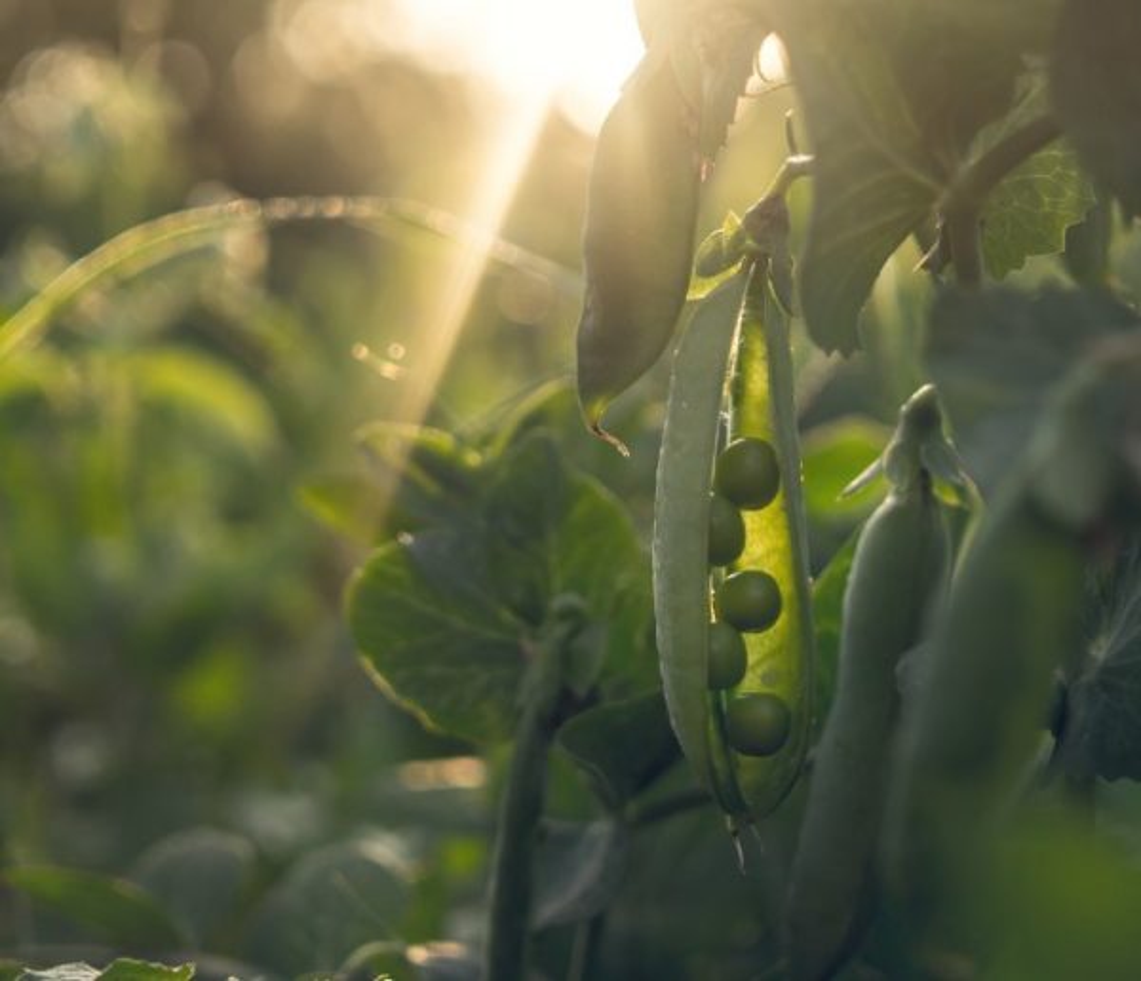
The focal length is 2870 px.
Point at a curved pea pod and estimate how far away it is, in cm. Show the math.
Position in the image: (866, 700)
Opposite edges: (803, 980), (928, 386)
Size in the image = √((928 - 803)² + (980 - 386)²) = 607 px
True size ≈ 8.2 cm
Distance = focal length · true size / size in the image = 2870 · 8.2 / 607 = 38.8 cm
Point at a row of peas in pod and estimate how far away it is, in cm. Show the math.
Position in the image: (742, 597)
Opposite edges: (738, 442), (750, 753)
Size in the image = √((750 - 738)² + (753 - 442)²) = 311 px
True size ≈ 4.1 cm
Distance = focal length · true size / size in the image = 2870 · 4.1 / 311 = 37.8 cm
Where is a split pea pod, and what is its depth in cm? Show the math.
Position in the image: (767, 565)
Opposite edges: (729, 280), (740, 820)
Size in the image = √((740 - 729)² + (820 - 280)²) = 540 px
True size ≈ 7.2 cm
Distance = focal length · true size / size in the image = 2870 · 7.2 / 540 = 38.3 cm
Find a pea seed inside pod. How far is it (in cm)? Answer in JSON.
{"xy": [725, 531], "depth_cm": 37.8}
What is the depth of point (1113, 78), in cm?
33.0
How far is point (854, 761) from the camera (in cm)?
38.9
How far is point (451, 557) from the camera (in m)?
0.472
